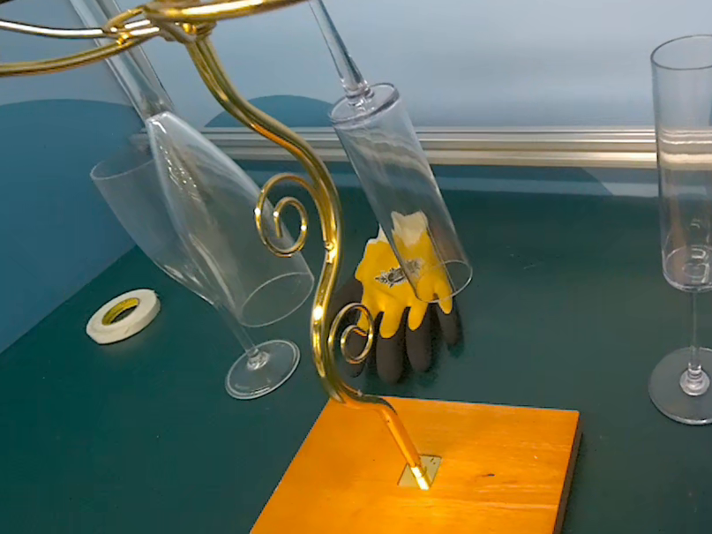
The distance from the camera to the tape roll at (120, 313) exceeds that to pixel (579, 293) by 0.278 m.
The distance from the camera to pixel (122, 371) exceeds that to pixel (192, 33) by 0.450 m.
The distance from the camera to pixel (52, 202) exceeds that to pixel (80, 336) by 0.134 m.
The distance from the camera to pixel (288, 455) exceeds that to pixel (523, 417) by 0.098 m.
